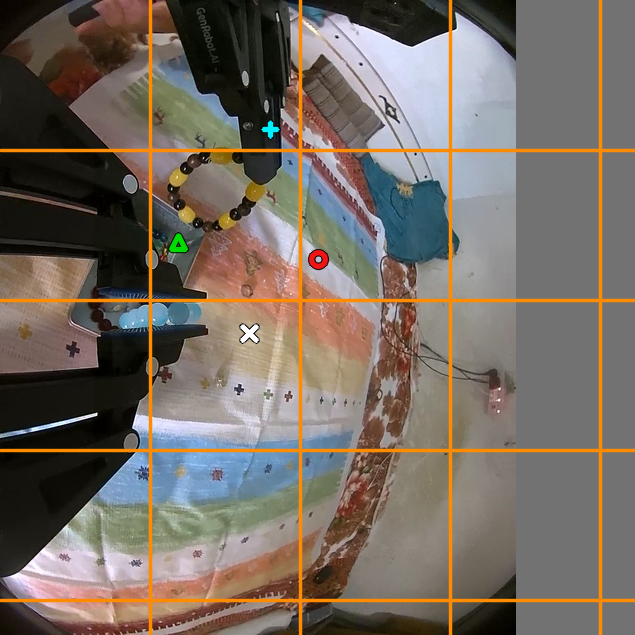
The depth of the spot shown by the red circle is 48 cm.
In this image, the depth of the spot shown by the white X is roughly 36 cm.
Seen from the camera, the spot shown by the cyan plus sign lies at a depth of 9 cm.
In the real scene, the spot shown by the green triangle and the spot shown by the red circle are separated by 31 cm, point to point.
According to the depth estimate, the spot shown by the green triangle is 26 cm from the camera.
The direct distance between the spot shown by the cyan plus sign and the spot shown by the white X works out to 29 cm.
